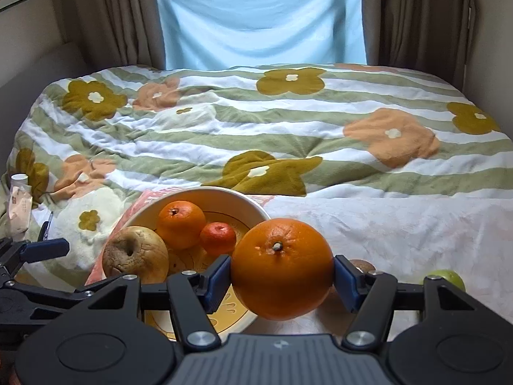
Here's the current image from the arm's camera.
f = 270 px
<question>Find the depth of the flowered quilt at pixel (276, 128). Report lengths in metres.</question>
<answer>0.788 m</answer>
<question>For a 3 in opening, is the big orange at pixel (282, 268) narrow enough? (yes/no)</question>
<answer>yes</answer>
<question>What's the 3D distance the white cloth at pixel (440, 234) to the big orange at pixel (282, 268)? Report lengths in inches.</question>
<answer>10.1 in</answer>
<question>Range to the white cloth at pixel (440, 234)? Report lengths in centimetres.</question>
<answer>28.5 cm</answer>
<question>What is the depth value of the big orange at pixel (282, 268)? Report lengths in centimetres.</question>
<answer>11.8 cm</answer>
